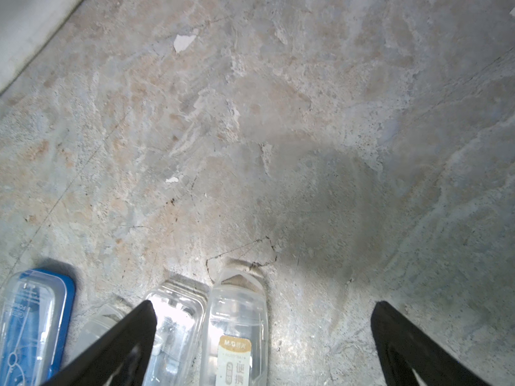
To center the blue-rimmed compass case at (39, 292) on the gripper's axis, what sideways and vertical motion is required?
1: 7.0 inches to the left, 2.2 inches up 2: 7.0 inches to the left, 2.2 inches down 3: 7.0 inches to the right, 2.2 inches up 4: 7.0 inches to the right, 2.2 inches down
2: 7.0 inches to the left, 2.2 inches down
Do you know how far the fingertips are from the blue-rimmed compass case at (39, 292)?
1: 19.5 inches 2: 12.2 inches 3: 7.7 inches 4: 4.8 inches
3: 7.7 inches
